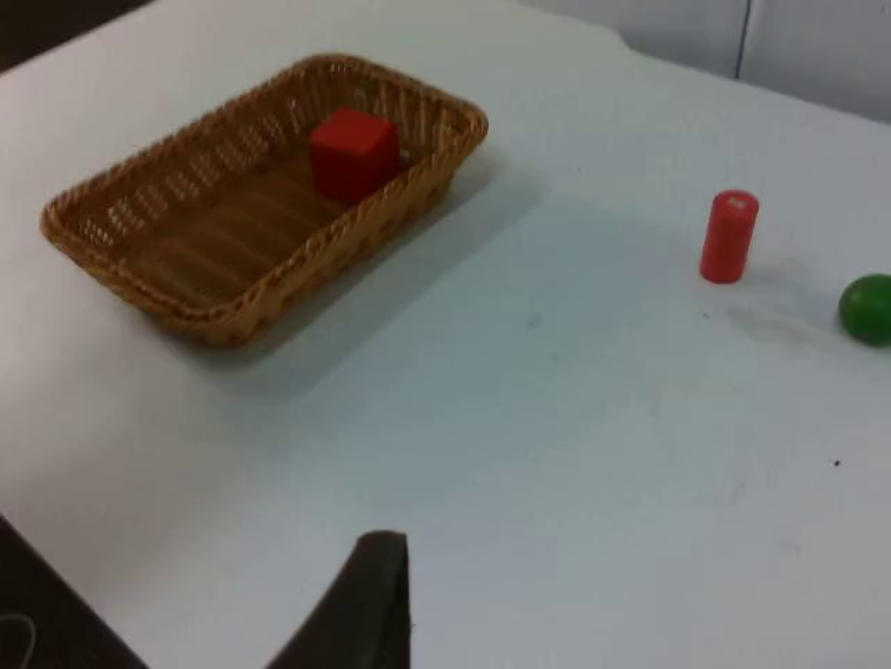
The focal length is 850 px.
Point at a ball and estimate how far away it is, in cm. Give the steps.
Location: (870, 308)
Opposite edges: (864, 276), (864, 343)
Size in the image = 343 - 276 = 67 px
Actual size: about 4.1 cm
Distance from the camera = focal length * actual size / size in the image = 850 * 4.1 / 67 = 52.0 cm
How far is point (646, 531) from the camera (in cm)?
45.5
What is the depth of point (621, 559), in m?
0.445
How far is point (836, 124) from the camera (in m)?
0.707
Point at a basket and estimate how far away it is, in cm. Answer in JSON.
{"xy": [350, 230], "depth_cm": 56.8}
